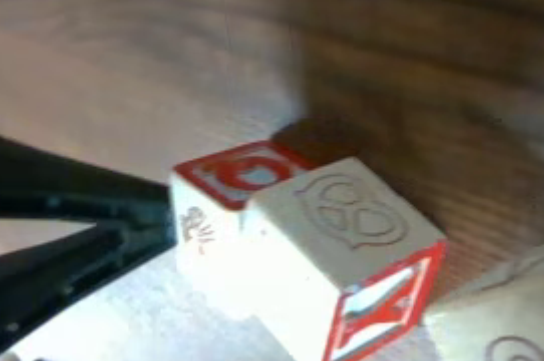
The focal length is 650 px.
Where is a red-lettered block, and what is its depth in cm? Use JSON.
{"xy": [346, 249], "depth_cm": 12.7}
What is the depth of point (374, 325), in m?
0.137
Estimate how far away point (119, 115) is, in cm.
25.8
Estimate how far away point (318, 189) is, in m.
0.138
